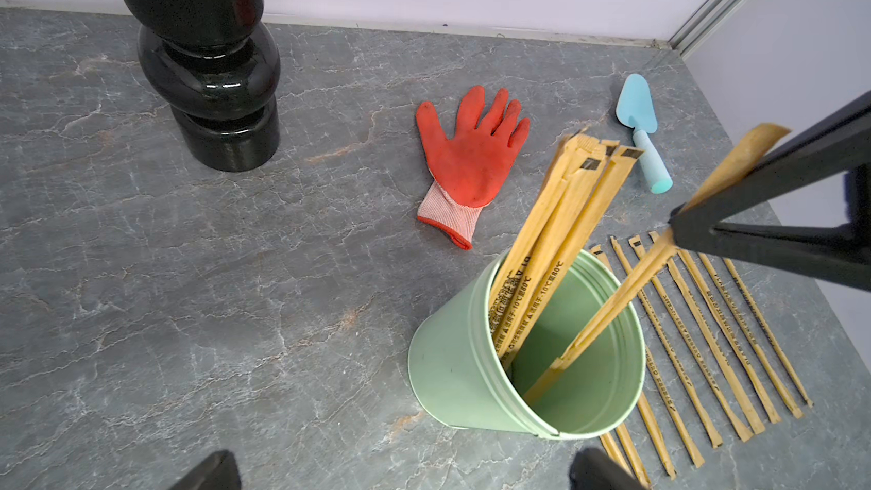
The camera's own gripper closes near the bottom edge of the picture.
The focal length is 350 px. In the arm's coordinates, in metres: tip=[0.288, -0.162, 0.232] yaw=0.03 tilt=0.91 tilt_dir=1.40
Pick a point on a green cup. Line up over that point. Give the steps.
Green cup: pixel (456, 365)
Going straight down, the gripper lands at: (333, 448)
Offset right in the image ≈ 0.063 m
Offset up in the image ≈ 0.046 m
Image right, in the arm's axes = (cos(yaw), sin(yaw)) = (cos(0.03), sin(0.03)) = (1.000, 0.030)
Image up, in the arm's axes = (-sin(yaw), cos(yaw)) = (-0.030, 1.000)
Move = offset right · image right + offset up · image up = 0.063 · (1.000, 0.030) + 0.046 · (-0.030, 1.000) = (0.062, 0.048) m
Target = tip + move = (0.288, -0.162) + (0.062, 0.048) = (0.350, -0.114) m
Distance to move = √(0.062² + 0.048²) = 0.078 m
Lined up before the move (within 0.02 m)? 0.078 ≥ 0.02, so no
